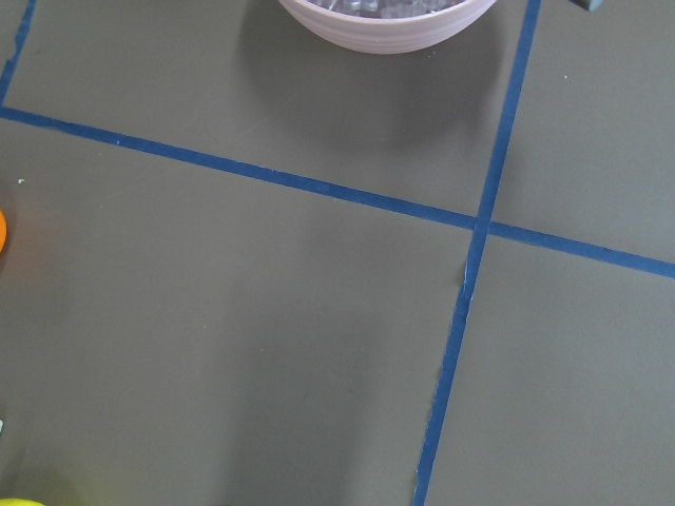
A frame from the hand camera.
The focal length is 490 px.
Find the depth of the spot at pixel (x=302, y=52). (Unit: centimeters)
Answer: 38.5 centimeters, roughly.
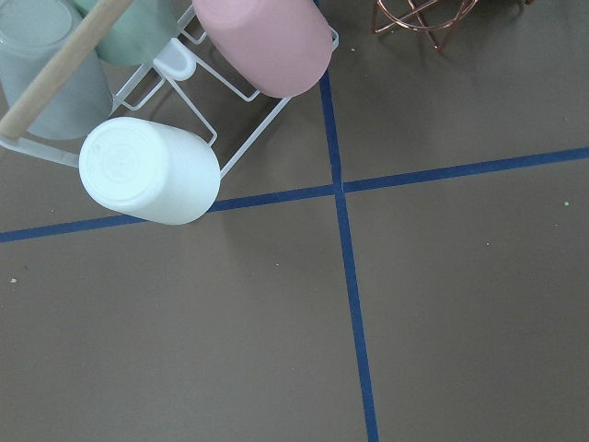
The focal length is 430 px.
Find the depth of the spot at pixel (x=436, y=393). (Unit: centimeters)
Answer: 39.1 centimeters, roughly.
